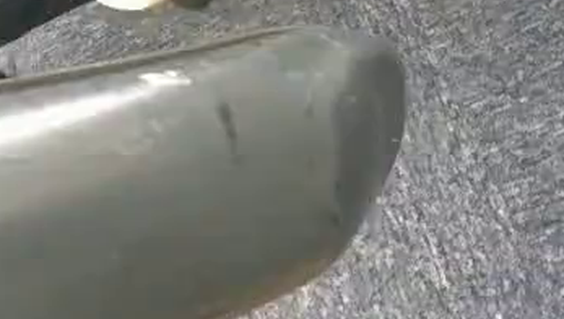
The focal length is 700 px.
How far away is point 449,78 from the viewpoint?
26.66 inches

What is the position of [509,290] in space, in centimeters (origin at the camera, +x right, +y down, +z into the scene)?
(17.3, 10.1, 60.1)

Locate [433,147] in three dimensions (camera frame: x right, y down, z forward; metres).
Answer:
(0.130, -0.012, 0.661)

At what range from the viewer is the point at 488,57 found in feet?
2.20

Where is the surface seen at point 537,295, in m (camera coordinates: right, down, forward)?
(0.191, 0.103, 0.593)

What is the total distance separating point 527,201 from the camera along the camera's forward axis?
618 millimetres

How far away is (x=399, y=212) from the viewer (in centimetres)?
65.4

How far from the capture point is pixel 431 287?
62.3 cm

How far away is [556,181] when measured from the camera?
616mm

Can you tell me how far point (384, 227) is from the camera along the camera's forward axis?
656 millimetres

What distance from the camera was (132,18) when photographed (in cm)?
84.5

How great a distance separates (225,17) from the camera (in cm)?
79.8
